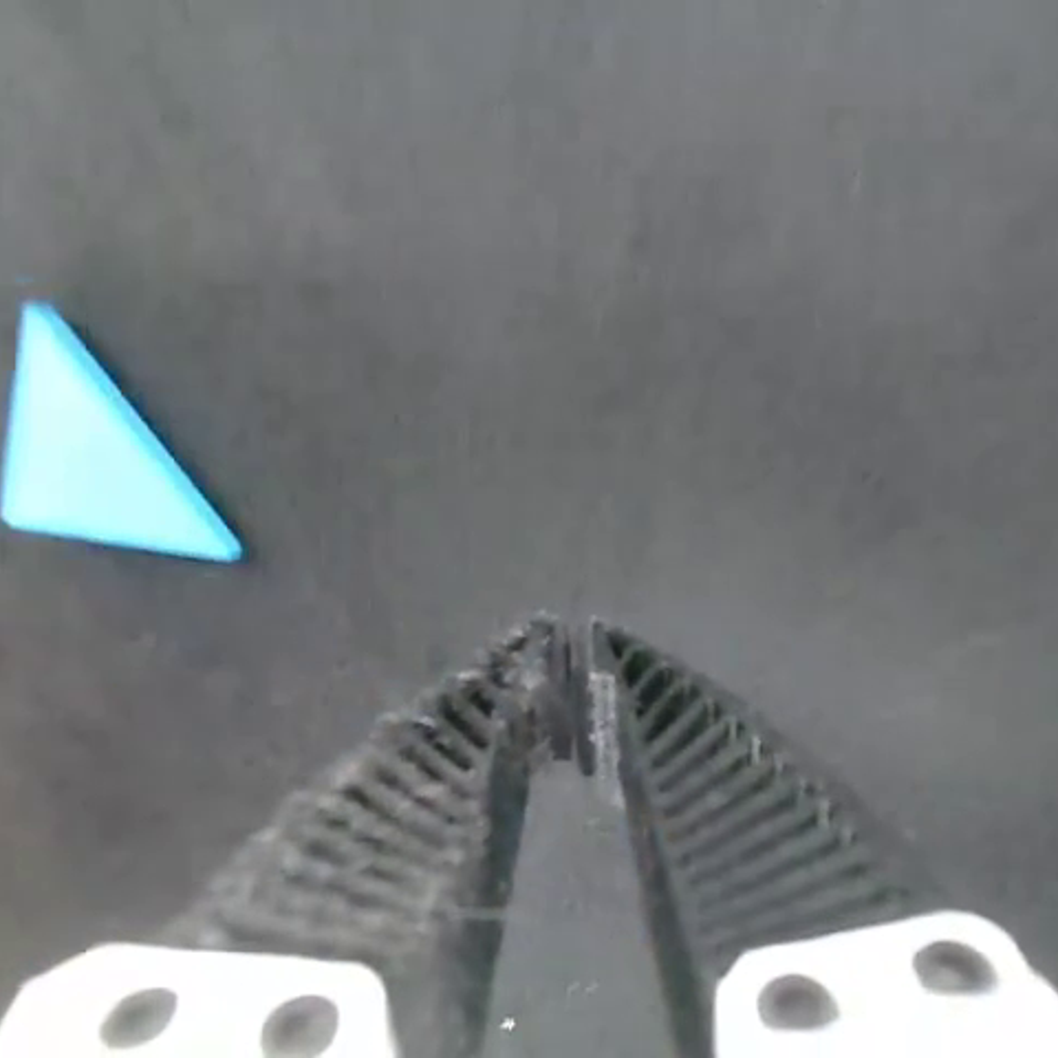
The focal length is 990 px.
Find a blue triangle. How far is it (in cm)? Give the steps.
Pixel: (89, 452)
Endpoints: (11, 526), (144, 421)
Apparent size = sqrt((144 - 11)^2 + (526 - 421)^2) = 169 px
True size: about 2.6 cm
Distance = focal length * true size / apparent size = 990 * 2.6 / 169 = 15.2 cm
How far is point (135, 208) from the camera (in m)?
0.16
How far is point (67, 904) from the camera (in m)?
0.17
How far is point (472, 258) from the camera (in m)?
0.16
